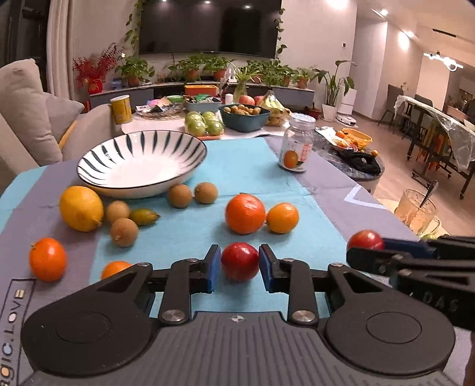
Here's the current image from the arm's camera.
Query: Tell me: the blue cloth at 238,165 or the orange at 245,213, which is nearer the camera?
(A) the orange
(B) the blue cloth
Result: (A)
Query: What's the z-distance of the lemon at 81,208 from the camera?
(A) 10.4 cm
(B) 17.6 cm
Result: (B)
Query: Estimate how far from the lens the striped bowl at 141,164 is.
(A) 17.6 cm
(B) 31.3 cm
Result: (B)
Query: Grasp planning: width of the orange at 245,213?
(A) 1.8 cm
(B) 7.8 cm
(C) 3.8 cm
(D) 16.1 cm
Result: (C)
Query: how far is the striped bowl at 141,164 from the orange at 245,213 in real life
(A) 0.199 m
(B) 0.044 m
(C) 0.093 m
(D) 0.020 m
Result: (A)
